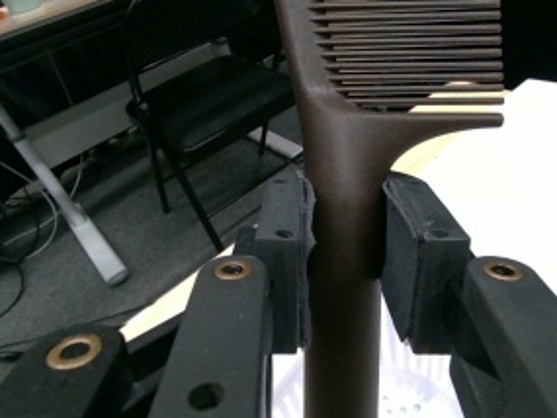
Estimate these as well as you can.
Distance of the basket at (407, 403) relative to the comb at (344, 186) (mm)?
=> 192 mm
What's the distance from my viewpoint to the comb at (344, 186) (mm)?
=> 97 mm
Tell me the distance between the camera and the basket at (407, 403). Measure in mm.
=> 238 mm
